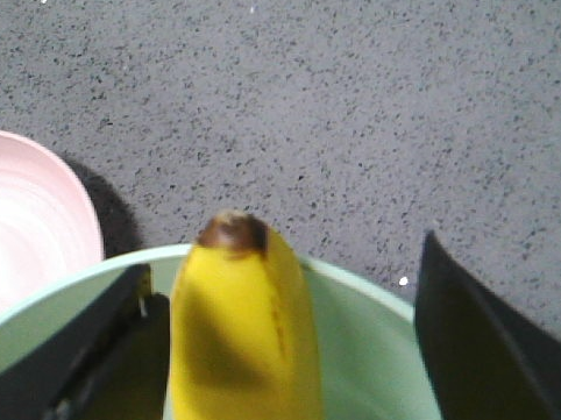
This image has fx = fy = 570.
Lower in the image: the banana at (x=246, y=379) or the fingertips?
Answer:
the banana at (x=246, y=379)
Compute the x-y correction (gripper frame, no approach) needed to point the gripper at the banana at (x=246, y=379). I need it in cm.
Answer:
1.0 centimeters left; 2.7 centimeters down
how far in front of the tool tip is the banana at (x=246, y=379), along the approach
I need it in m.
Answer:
0.008 meters
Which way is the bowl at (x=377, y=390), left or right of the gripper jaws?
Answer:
right
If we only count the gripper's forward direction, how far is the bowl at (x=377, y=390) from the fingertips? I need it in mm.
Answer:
45 millimeters
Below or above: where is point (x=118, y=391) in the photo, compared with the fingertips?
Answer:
below
